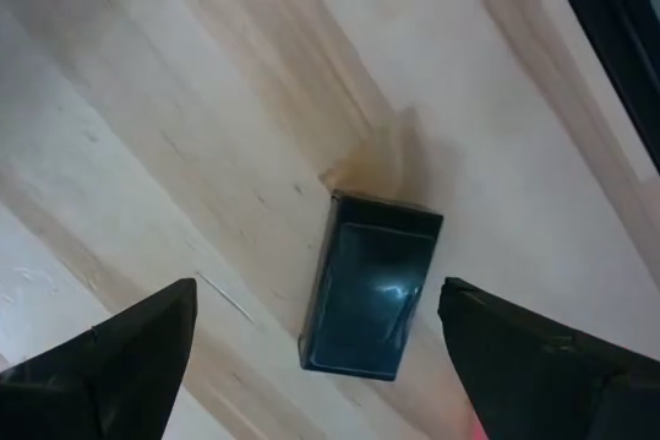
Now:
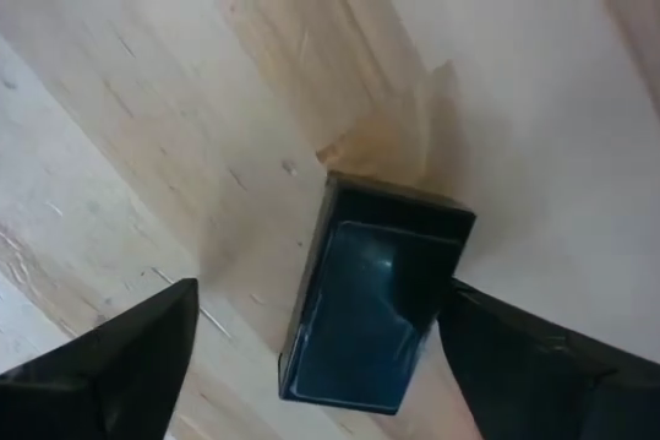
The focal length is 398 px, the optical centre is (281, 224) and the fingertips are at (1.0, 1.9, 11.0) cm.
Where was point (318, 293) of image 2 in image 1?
[328, 283]
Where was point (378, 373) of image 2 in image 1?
[378, 346]
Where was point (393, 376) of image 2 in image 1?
[390, 349]
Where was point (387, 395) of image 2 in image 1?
[386, 364]
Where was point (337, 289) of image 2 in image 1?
[343, 279]
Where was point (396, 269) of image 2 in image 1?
[387, 260]
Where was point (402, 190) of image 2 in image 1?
[386, 201]
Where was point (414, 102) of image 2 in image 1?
[388, 136]
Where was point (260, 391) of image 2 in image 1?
[283, 371]
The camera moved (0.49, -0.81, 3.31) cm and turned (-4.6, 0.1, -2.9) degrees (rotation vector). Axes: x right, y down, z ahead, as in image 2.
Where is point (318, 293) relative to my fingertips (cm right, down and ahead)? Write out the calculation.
Same point in image 1: (328, 283)
Lens distortion: small
With the camera's turn undone = (328, 283) rotated by (4.6, -0.1, 2.9) degrees = (325, 253)
Parallax in y = 253 − 293 = -40 px
Pixels from centre = 253 − 224 = 29 px
Depth = (focal length × move down − pixels from centre × move ahead) / parallax = (398 × (-0.81) − 29 × 3.31) / (-40) = (-322.38 − 95.99) / (-40) = -418.37 / (-40) = 10.5 cm
Right of the camera = (x − centre x) × depth / focal length = (318 − 281) × 10.5 / 398 = 1.0 cm
Down from the camera = (y − centre y) × depth / focal length = (293 − 224) × 10.5 / 398 = 1.8 cm
Offset = (right, down, depth) − fingertips = (1.0, 1.8, 10.5) − (1.0, 1.9, 11.0) = (0.0, -0.1, -0.5) cm
Between the fingers? yes
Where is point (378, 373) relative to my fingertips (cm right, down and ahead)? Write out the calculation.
Same point in image 1: (378, 346)
Lens distortion: small
With the camera's turn undone = (378, 346) rotated by (4.6, -0.1, 2.9) degrees = (370, 316)
Parallax in y = 316 − 373 = -57 px
Pixels from centre = 316 − 224 = 92 px
Depth = (focal length × move down − pixels from centre × move ahead) / parallax = (398 × (-0.81) − 92 × 3.31) / (-57) = (-322.38 − 304.52) / (-57) = -626.9 / (-57) = 11.0 cm
Right of the camera = (x − centre x) × depth / focal length = (378 − 281) × 11.0 / 398 = 2.7 cm
Down from the camera = (y − centre y) × depth / focal length = (373 − 224) × 11.0 / 398 = 4.1 cm
Offset = (right, down, depth) − fingertips = (2.7, 4.1, 11.0) − (1.0, 1.9, 11.0) = (1.7, 2.2, 0.0) cm
Between the fingers? no
